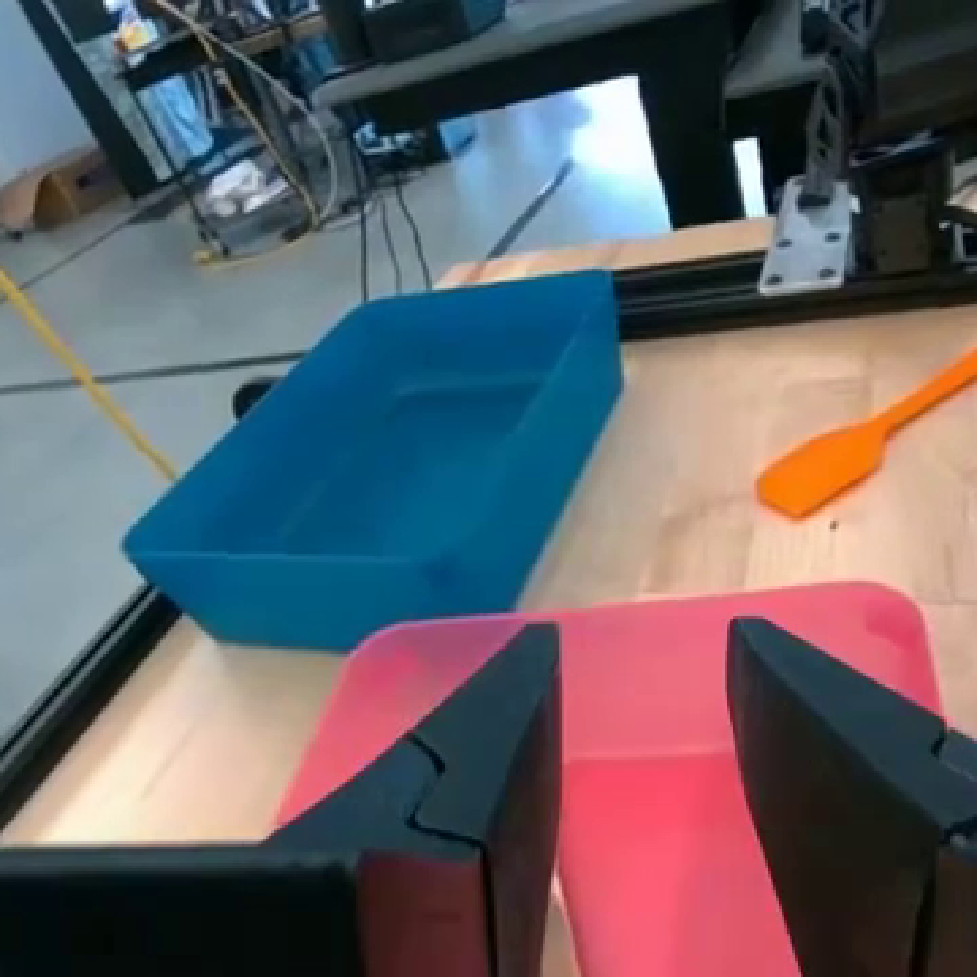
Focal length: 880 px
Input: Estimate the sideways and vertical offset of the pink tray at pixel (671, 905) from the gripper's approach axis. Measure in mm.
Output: Right by 26 millimetres and down by 156 millimetres
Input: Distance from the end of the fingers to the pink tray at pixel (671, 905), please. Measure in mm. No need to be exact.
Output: Around 196 millimetres
